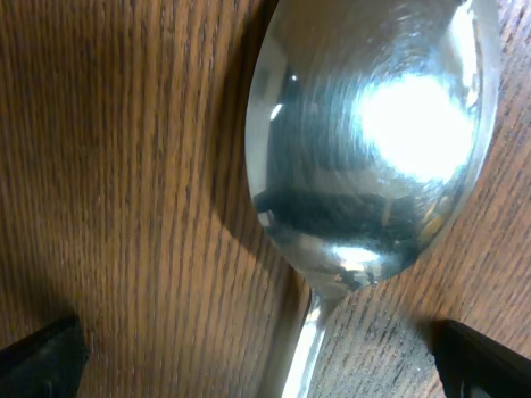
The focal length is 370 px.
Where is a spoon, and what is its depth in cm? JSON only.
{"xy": [371, 109], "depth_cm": 6.1}
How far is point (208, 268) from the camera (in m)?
0.09
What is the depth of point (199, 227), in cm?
8.2
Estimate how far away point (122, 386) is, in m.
0.10
